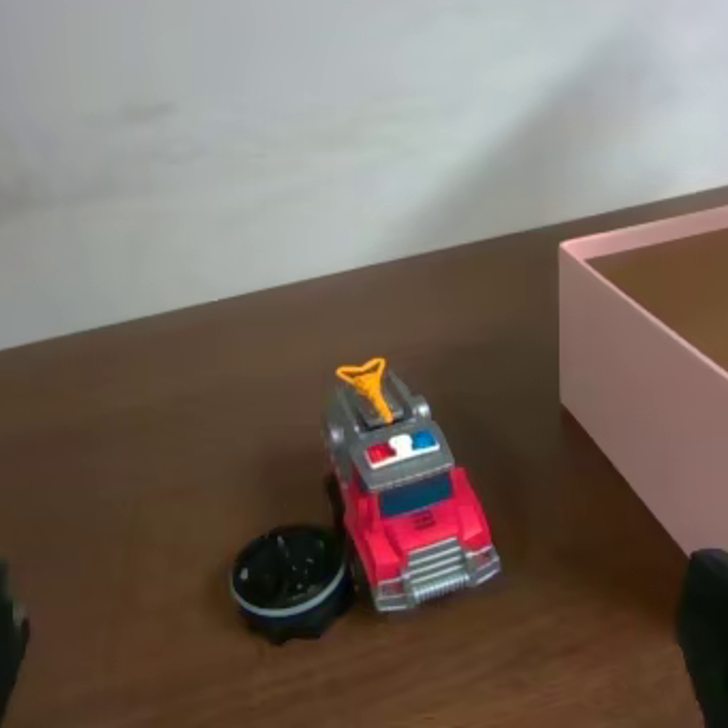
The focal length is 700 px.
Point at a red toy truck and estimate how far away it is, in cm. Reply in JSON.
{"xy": [408, 511], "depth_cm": 28.8}
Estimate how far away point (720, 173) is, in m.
0.670
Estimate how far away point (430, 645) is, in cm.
28.5
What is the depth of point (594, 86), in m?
0.607
